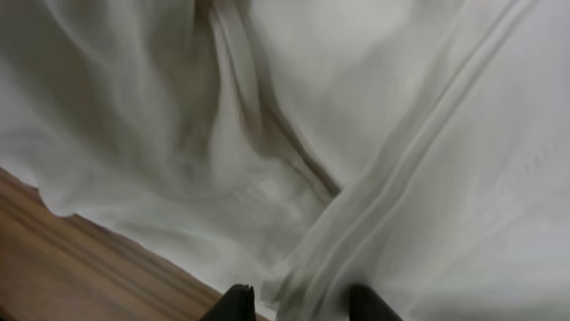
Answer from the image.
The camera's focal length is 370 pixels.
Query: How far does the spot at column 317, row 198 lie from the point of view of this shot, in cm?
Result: 11.2
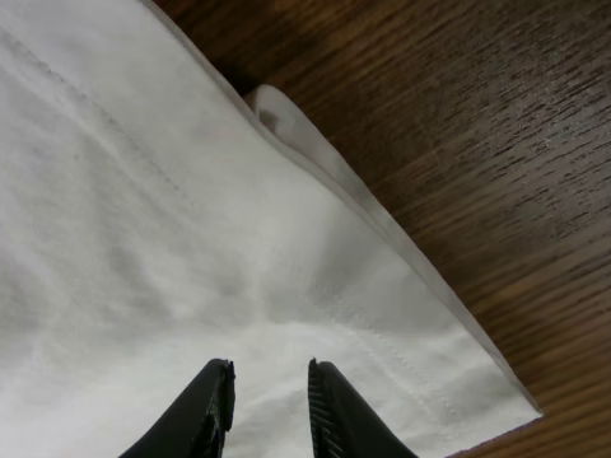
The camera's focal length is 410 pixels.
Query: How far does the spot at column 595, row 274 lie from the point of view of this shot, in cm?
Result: 12.3
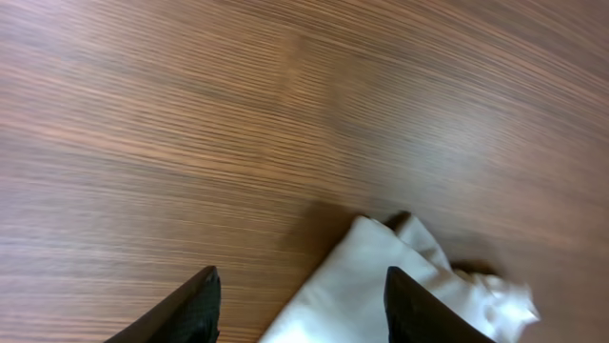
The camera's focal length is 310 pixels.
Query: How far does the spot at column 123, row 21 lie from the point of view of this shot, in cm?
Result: 16.4
